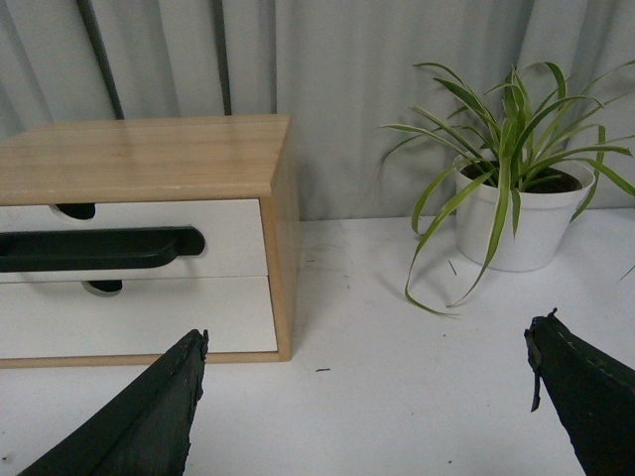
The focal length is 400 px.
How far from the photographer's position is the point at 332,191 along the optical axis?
0.694m

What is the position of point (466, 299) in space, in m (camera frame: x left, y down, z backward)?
(-0.197, 0.076, -0.521)

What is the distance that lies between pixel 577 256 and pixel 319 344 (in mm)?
429

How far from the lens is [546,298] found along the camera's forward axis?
1.696 feet

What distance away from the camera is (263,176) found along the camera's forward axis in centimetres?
34.2

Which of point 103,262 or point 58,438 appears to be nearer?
point 103,262

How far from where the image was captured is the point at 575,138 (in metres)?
0.580

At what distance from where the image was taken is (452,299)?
1.712ft

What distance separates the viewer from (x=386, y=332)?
0.475m

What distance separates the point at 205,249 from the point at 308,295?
21.8 cm

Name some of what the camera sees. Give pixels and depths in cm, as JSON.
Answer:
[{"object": "drawer", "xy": [233, 229], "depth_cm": 34.5}]

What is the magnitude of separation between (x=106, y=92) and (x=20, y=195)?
0.323 metres

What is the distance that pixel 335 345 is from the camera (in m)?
0.460

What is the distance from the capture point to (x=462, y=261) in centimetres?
59.8

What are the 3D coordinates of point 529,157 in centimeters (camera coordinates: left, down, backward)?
(-29.0, -11.7, -53.8)

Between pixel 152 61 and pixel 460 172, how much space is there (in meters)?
0.467

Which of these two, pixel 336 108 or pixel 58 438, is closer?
pixel 58 438

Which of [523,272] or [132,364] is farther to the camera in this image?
[523,272]
